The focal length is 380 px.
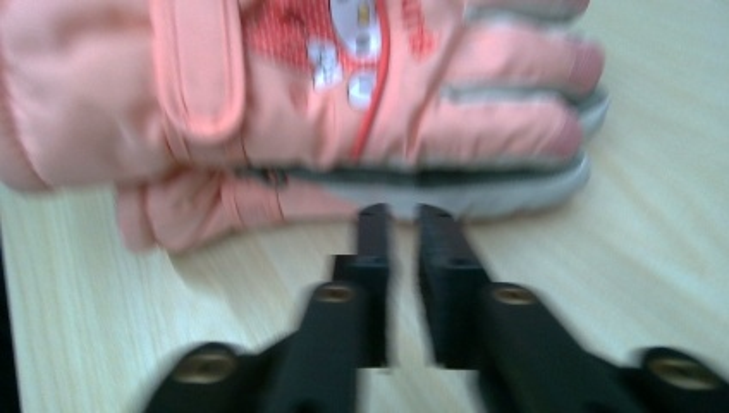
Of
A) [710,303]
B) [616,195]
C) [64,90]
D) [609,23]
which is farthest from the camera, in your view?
[609,23]

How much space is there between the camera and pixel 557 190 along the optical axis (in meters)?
0.147

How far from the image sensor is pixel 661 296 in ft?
0.439

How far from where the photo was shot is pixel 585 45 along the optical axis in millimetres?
138

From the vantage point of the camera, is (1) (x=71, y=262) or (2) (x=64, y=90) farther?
(1) (x=71, y=262)

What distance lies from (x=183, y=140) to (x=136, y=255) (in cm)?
8.1

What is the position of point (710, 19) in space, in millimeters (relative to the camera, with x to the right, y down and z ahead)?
(188, -101, 202)

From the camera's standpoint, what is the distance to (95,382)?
141 millimetres

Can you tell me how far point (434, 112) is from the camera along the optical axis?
124mm

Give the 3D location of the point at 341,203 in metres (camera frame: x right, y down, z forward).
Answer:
(-0.009, -0.001, 0.156)

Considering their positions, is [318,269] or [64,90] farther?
[318,269]

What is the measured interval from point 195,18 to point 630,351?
17.4cm

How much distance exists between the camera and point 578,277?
0.140 metres

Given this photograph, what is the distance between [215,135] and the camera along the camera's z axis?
0.113 m

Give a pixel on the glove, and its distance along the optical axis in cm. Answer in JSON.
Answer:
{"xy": [344, 76], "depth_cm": 12.2}

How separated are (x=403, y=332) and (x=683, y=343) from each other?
0.094 metres

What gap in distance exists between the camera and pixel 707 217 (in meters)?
0.147
